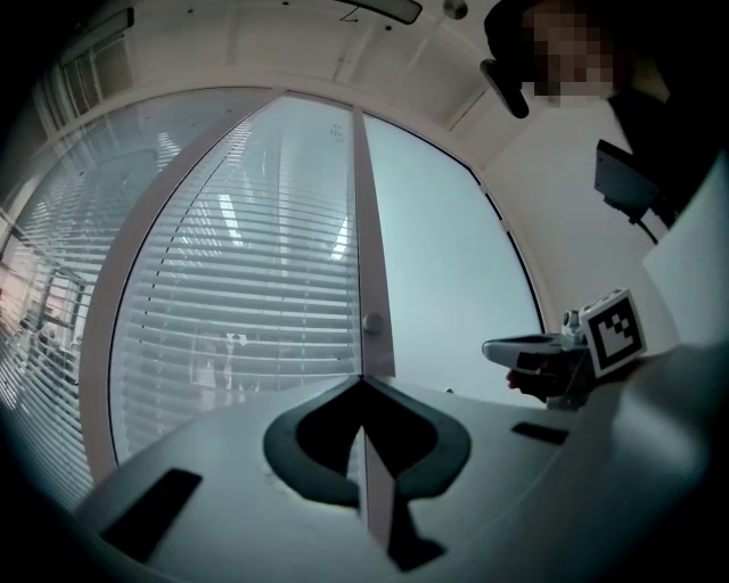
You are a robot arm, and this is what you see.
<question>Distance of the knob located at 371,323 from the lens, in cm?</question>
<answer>25.5</answer>
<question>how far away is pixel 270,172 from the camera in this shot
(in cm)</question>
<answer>30.4</answer>
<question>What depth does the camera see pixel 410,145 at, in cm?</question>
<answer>71.9</answer>
